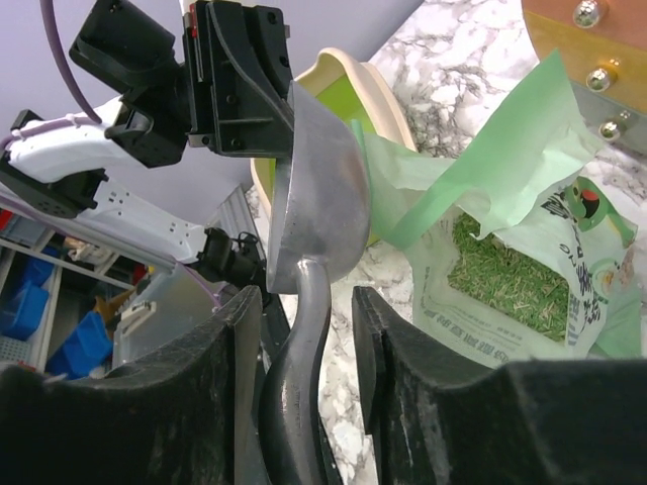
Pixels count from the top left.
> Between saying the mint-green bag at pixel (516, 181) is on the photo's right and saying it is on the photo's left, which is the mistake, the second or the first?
The second.
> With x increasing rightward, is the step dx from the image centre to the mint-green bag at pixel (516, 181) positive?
Yes.
